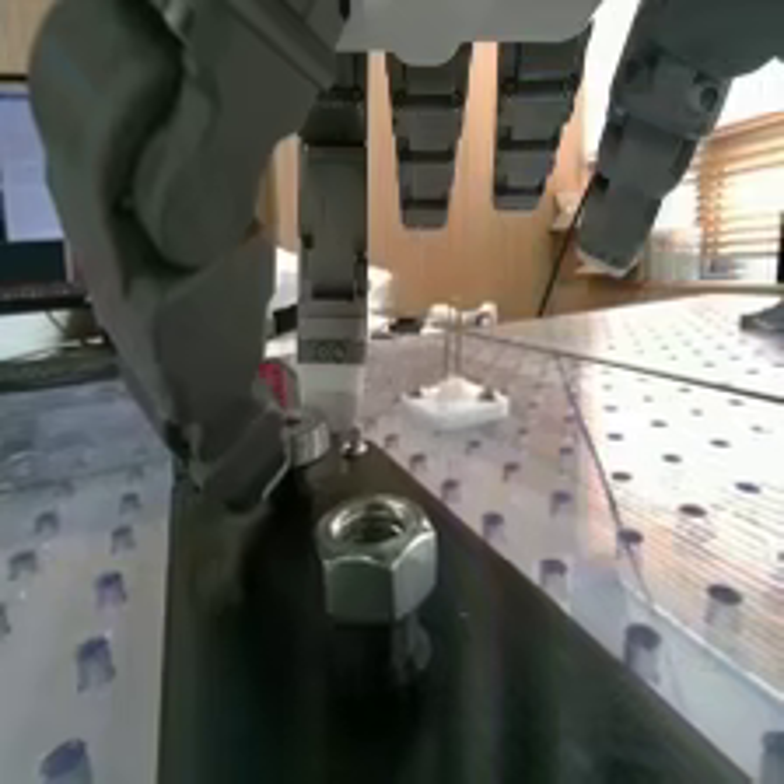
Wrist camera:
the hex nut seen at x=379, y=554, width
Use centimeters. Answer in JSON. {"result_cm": 1.8}
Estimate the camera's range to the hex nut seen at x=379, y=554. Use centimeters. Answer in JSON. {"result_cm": 7.3}
